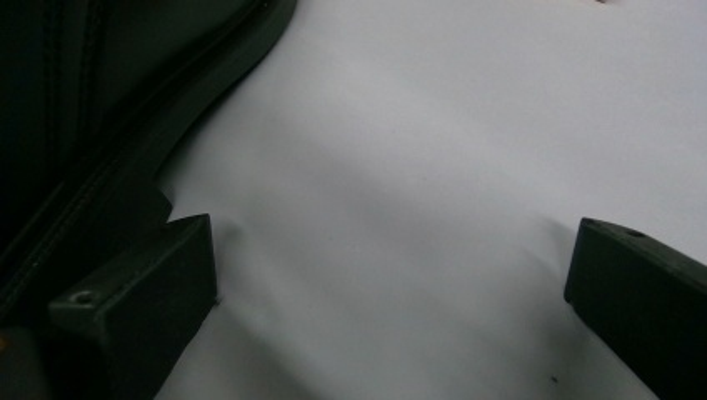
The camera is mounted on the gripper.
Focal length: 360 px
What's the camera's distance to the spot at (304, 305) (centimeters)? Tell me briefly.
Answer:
Looks like 11.1 centimeters.
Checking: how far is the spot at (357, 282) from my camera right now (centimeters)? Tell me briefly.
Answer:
Maybe 11.3 centimeters.
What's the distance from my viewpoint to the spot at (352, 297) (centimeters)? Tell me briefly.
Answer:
About 11.1 centimeters from the camera.
